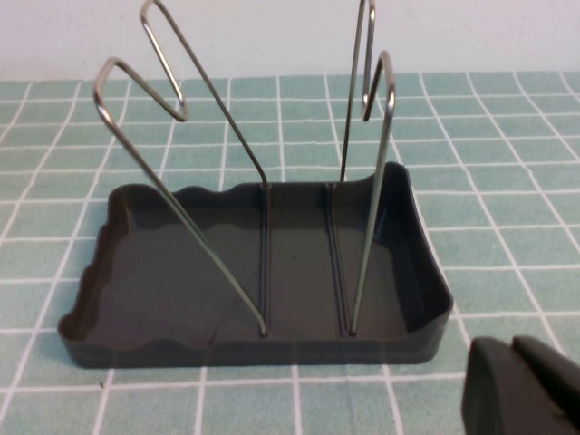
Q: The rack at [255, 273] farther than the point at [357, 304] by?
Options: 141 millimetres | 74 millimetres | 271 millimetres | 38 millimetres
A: 74 millimetres
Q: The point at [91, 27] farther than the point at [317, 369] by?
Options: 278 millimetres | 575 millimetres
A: 278 millimetres
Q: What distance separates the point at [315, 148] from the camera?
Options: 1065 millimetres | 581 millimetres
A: 581 millimetres
